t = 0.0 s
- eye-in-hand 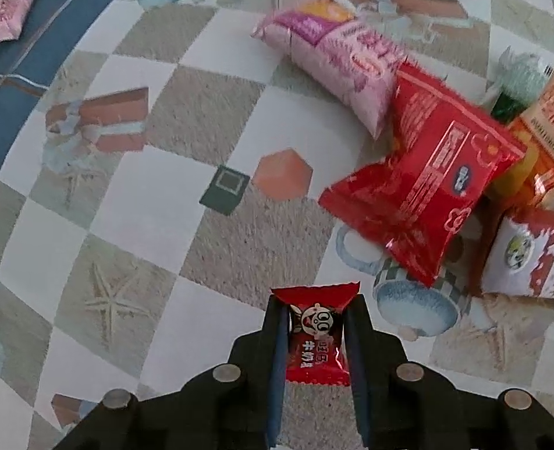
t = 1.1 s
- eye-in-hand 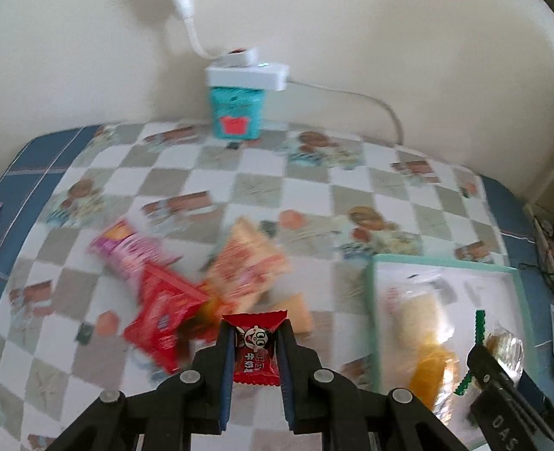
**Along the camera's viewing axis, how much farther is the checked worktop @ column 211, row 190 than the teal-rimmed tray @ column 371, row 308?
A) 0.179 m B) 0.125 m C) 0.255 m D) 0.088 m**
D

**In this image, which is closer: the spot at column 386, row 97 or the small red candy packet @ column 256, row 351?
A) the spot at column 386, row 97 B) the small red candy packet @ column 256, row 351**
B

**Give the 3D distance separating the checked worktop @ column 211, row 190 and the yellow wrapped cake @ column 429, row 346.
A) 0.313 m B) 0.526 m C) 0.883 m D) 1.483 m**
A

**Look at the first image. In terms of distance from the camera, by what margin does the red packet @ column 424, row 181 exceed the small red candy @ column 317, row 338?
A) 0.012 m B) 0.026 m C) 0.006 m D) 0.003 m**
B

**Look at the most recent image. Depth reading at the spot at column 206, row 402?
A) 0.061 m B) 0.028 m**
A

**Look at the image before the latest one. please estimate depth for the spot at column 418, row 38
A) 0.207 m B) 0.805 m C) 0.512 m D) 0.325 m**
A

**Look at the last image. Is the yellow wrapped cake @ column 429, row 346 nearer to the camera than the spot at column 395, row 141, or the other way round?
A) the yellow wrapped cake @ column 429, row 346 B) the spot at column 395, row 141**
A

